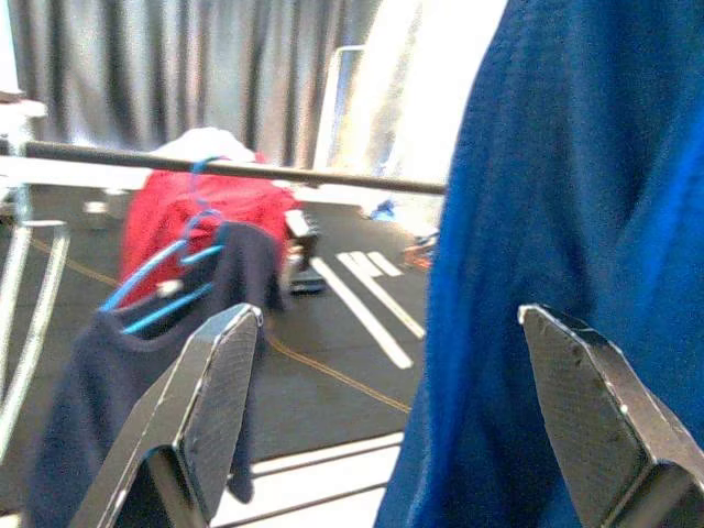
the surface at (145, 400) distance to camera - 0.075 m
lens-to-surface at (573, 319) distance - 0.096 m
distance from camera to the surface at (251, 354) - 0.103 m
